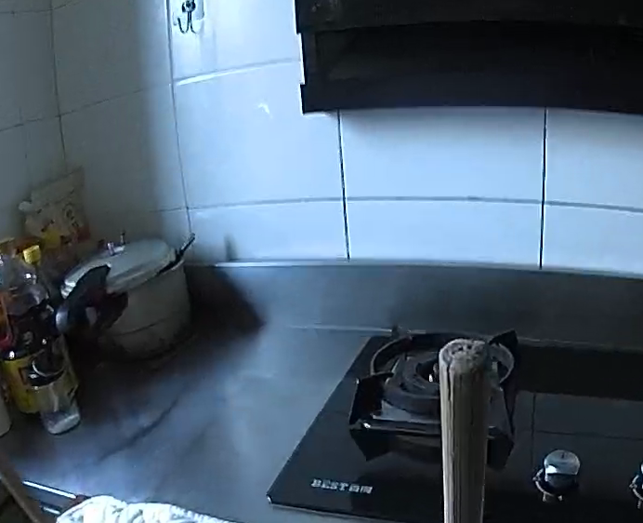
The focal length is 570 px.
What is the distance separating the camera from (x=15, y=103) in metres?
1.048

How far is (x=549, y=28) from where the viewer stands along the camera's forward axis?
28.13 inches

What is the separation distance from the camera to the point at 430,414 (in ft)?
2.225

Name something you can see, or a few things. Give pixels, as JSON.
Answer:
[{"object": "black two-burner gas hob", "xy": [575, 442]}]

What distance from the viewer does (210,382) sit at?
0.885 meters

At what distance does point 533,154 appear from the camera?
832 mm

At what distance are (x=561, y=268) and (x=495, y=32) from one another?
1.271 feet

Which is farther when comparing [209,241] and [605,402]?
[209,241]

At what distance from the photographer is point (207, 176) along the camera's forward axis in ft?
3.503

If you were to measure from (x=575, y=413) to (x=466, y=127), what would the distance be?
18.18 inches

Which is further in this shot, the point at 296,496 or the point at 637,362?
the point at 637,362

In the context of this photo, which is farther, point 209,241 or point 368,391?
point 209,241

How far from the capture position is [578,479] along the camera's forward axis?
1.786ft

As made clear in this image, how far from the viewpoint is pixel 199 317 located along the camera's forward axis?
3.707 ft

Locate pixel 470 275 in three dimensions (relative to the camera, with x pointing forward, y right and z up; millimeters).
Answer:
(904, 239, -21)

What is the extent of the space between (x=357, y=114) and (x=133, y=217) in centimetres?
52.3

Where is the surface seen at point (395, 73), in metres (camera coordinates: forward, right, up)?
(0.817, 0.096, 0.281)

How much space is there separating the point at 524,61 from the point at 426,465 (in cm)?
55.8
